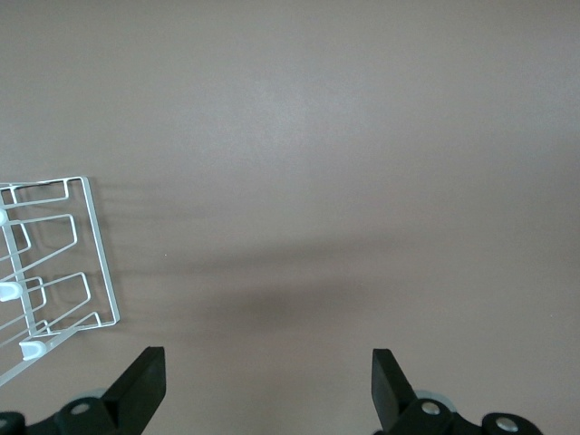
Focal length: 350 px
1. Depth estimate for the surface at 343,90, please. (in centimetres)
49.7 cm.
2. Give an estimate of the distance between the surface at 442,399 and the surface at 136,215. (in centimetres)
55.4 cm.
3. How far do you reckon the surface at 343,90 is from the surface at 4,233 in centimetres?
54.0 cm.
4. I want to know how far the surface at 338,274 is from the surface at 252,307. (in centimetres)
14.1 cm.
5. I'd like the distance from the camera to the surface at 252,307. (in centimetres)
53.8 cm.
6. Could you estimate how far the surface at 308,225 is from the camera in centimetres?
52.3 cm.
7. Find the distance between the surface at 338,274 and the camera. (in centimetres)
53.3 cm.
